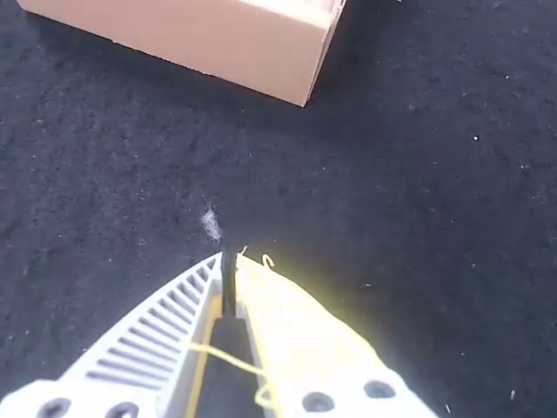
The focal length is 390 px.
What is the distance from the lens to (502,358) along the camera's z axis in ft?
0.538

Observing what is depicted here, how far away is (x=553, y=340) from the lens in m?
0.168

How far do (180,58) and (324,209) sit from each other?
0.340 ft

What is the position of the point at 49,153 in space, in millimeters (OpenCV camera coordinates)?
(-99, -22, 180)

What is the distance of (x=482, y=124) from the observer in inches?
7.96

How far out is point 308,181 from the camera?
18.5 centimetres

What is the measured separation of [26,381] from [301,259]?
4.56 inches

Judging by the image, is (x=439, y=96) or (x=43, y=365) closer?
(x=43, y=365)

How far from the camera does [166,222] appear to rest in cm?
17.3

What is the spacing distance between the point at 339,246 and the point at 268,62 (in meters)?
0.090

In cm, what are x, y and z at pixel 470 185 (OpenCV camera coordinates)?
(9.7, -0.8, 19.0)

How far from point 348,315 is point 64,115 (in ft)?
0.518

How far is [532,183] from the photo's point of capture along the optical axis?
193mm

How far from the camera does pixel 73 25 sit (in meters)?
0.205

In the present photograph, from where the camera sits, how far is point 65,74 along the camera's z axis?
195 mm

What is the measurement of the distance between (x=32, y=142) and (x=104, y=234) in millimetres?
57

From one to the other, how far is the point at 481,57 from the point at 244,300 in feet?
0.635

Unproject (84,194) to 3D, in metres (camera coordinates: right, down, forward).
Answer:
(-0.081, -0.004, 0.174)

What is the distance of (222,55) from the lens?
187mm
